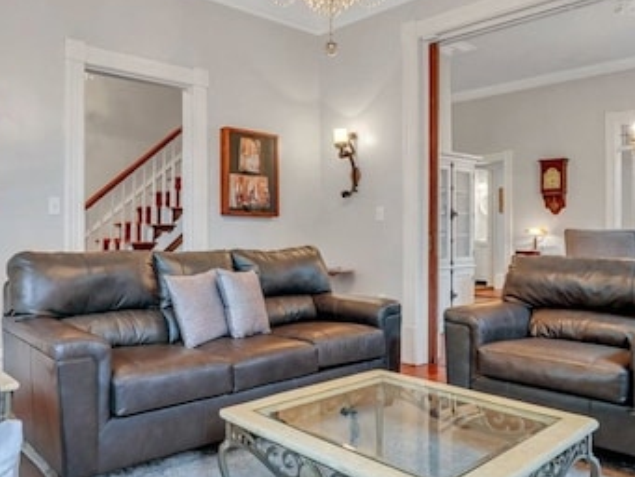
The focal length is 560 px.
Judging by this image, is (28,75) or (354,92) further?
(354,92)

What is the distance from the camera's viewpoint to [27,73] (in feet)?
11.3

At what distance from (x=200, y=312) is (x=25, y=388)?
902 mm

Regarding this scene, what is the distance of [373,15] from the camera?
484 cm

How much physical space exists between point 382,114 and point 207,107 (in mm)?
1484

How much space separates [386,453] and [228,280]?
5.02ft

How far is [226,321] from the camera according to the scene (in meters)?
3.01

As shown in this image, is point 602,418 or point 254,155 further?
point 254,155

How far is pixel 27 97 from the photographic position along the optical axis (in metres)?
3.44

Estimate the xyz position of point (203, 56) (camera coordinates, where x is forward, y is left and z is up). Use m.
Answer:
(4.45, 0.94, 1.48)

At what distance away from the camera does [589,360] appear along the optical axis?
8.99 feet

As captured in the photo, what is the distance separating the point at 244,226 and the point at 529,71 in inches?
199

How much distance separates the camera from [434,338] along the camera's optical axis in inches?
186

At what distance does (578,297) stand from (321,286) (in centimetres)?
150

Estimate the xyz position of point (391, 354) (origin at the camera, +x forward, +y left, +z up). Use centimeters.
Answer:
(345, -43, -69)

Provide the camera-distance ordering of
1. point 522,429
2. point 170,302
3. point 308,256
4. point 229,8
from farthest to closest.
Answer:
1. point 229,8
2. point 308,256
3. point 170,302
4. point 522,429

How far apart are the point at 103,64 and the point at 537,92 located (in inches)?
253

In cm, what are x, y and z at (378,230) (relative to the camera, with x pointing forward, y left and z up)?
(489, -50, 8)

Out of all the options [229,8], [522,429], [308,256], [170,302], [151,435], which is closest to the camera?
[522,429]

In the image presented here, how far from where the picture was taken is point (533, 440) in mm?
1840

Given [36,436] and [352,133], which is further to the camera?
[352,133]

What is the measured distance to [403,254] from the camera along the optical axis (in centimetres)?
469

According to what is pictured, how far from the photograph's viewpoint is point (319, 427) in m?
1.94
